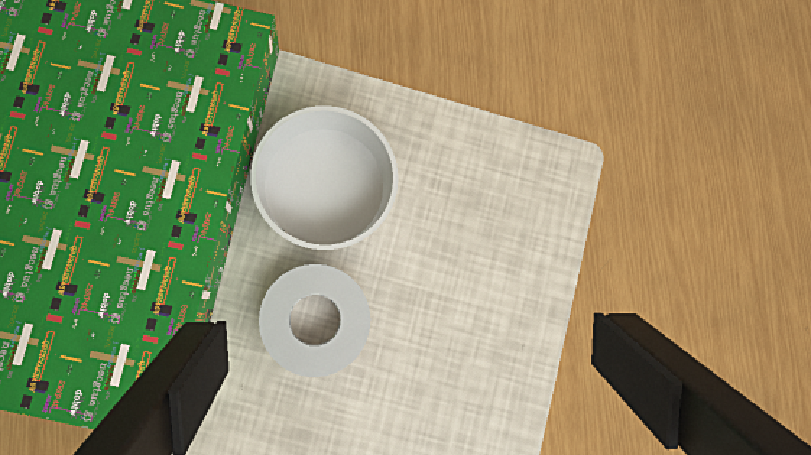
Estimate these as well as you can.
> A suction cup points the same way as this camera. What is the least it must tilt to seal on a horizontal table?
12 degrees
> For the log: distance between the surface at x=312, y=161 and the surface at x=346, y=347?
13 centimetres
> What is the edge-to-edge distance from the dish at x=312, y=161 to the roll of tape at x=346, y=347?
1 centimetre
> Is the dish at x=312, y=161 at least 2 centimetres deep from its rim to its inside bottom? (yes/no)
Yes
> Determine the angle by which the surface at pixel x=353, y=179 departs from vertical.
90 degrees
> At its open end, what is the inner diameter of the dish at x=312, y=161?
9 centimetres
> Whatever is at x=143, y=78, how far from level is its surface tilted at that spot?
0 degrees
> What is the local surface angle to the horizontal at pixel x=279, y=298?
0 degrees
